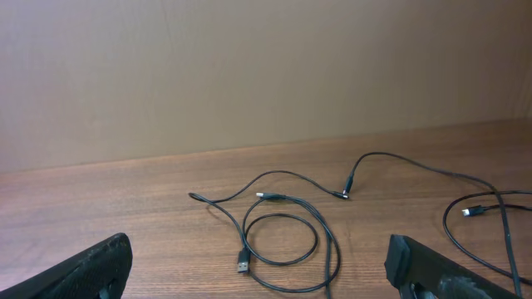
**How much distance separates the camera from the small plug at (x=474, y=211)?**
34.3 cm

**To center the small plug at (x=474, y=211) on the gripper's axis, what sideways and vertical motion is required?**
Right: 27.0 cm and down: 14.4 cm

